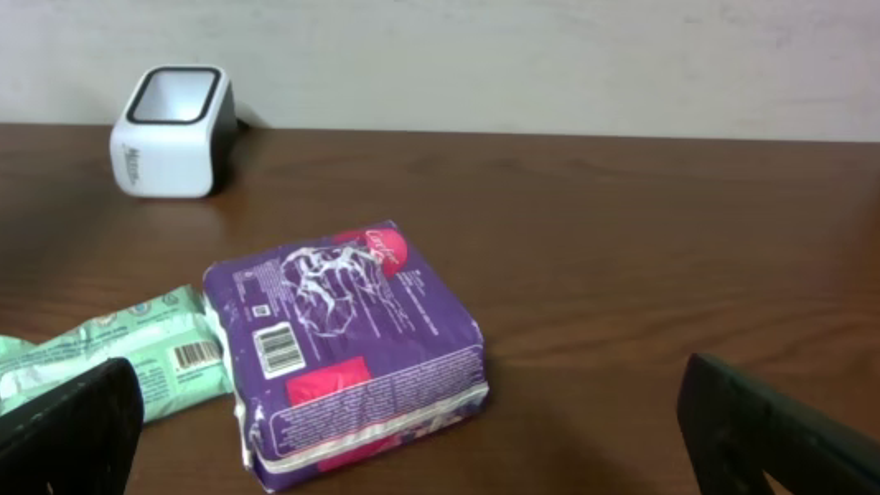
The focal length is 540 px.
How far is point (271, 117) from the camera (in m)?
0.60
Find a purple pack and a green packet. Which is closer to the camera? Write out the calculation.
Purple pack: at (353, 345), depth ≈ 24.1 cm
Green packet: at (160, 332), depth ≈ 28.5 cm
Comparison: 24.1 < 28.5
Answer: purple pack
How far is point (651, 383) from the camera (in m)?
0.30
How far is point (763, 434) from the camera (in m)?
0.07
